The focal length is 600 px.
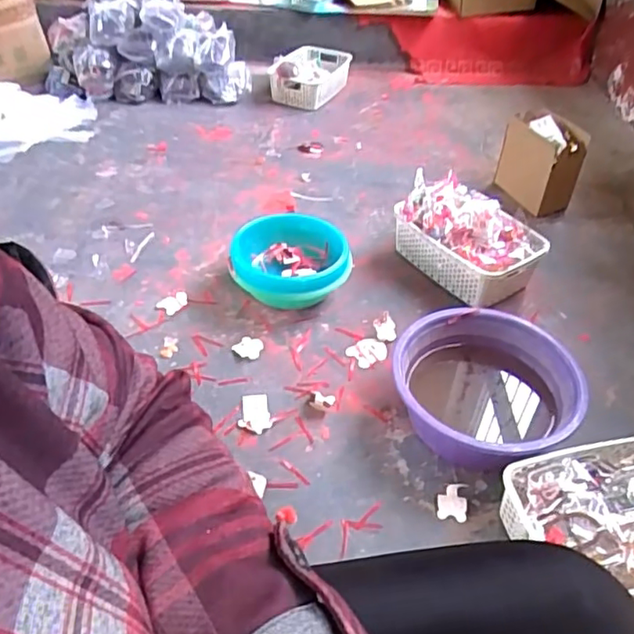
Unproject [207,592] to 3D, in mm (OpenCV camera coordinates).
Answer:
(-43, 109, 236)

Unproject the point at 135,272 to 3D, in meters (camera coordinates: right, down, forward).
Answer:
(-0.394, -0.096, 1.295)

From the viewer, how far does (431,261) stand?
3.998ft

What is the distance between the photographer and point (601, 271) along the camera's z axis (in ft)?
4.280

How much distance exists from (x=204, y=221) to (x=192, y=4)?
1.150m

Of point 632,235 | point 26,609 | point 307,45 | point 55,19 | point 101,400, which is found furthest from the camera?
point 55,19

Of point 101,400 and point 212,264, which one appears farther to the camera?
point 212,264

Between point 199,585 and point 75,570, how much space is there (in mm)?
60

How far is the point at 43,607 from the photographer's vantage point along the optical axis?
0.178m

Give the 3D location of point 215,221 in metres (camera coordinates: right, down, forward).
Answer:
(-0.248, -0.233, 1.460)

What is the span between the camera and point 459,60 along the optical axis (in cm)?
202.4

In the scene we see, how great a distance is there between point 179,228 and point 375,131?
71.0 cm

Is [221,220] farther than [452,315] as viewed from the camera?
Yes

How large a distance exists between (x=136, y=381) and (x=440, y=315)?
78.3cm

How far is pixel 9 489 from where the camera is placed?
17.6 cm

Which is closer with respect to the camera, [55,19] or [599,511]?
[599,511]

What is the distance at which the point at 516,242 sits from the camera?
114.0 cm

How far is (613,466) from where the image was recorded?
2.693 feet

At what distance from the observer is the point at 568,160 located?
136.9cm

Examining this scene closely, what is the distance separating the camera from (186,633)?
0.229 meters

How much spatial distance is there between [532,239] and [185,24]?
4.671 feet

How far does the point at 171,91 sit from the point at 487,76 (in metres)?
1.088

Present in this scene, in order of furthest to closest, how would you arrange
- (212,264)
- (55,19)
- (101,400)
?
(55,19) → (212,264) → (101,400)
